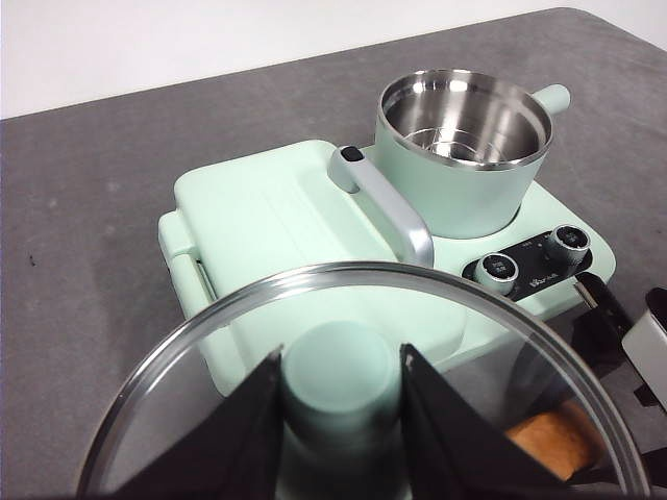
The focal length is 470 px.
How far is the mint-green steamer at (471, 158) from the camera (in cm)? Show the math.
Physical span: about 14.3 cm
Edges: (376, 127), (533, 179)
Span in pixels = sqrt((533 - 376)^2 + (179 - 127)^2) = 165 px
Depth = focal length * physical span / span in pixels = 470 * 14.3 / 165 = 40.7 cm
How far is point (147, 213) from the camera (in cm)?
52.1
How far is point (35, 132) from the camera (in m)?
0.606
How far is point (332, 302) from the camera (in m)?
0.193
